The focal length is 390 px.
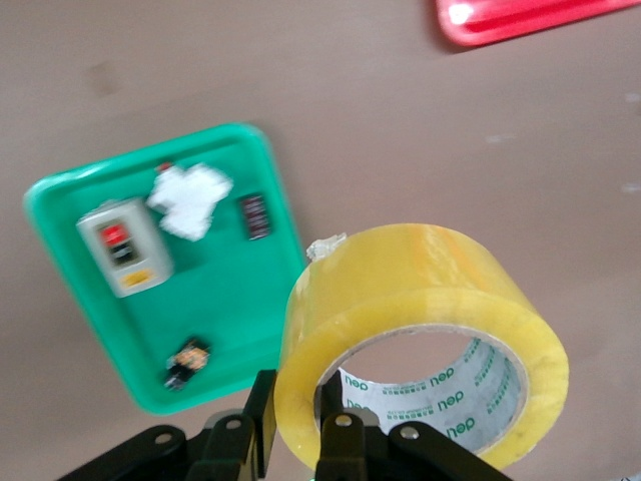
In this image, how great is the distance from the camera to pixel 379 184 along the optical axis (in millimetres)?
494

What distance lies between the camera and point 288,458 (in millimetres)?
612

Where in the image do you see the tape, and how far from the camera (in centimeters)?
(421,302), 12.6 centimeters

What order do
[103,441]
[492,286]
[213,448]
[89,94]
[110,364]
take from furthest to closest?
[103,441]
[110,364]
[89,94]
[492,286]
[213,448]

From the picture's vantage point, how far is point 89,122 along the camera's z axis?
41.5 cm

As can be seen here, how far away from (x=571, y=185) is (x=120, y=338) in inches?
25.08

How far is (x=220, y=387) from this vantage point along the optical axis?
0.521m

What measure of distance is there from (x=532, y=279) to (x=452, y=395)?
465 millimetres

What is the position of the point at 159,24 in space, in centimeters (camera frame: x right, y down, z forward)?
(-17.0, -22.8, 39.8)

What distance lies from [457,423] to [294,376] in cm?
9.1

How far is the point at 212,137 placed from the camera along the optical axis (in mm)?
420

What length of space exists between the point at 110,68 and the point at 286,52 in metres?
0.186

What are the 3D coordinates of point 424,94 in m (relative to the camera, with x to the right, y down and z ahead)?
(0.121, -0.181, 0.467)

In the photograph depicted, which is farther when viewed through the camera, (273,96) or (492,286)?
(273,96)

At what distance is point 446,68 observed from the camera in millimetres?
462

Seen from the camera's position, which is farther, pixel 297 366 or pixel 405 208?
pixel 405 208

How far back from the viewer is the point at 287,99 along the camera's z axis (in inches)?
17.43

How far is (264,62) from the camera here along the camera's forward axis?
1.398 ft
